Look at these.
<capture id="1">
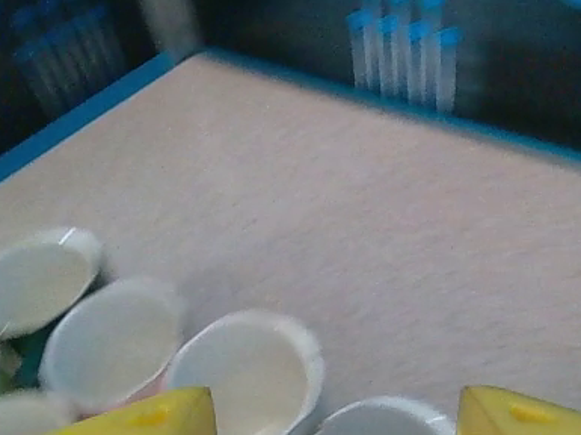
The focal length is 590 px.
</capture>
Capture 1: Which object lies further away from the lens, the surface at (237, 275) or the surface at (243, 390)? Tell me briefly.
The surface at (237, 275), by depth.
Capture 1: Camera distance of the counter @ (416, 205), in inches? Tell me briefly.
The depth is 22 inches.
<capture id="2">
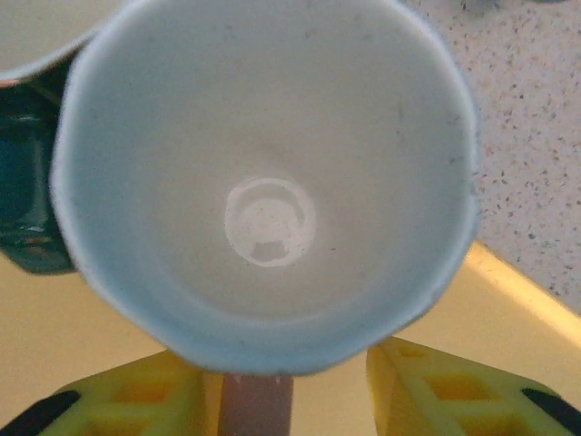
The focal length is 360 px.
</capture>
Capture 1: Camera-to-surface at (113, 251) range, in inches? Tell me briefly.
It's about 23 inches away.
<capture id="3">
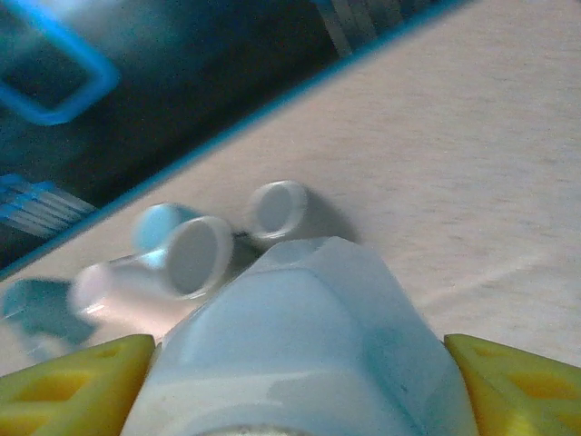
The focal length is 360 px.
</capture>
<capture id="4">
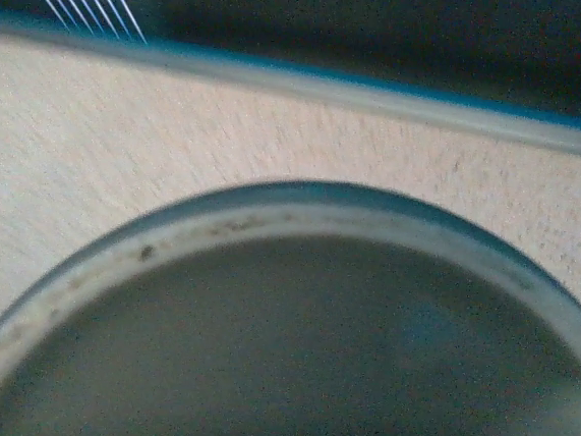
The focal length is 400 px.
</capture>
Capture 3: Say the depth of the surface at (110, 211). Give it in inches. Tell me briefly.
Roughly 24 inches.
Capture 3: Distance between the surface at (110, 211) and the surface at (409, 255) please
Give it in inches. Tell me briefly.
About 20 inches.
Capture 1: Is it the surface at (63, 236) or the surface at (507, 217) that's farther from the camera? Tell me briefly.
That would be the surface at (507, 217).
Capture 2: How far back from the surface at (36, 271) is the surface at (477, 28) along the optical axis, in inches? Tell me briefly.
By about 5 inches.
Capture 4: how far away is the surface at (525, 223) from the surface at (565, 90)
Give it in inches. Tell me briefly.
They're about 5 inches apart.
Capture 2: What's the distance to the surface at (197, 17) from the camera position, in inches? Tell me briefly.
3 inches or so.
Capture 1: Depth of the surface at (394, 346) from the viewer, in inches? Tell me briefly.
About 17 inches from the camera.
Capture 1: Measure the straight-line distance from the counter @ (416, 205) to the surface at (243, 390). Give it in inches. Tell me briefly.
It's about 10 inches.
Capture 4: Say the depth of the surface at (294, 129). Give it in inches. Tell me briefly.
Maybe 15 inches.
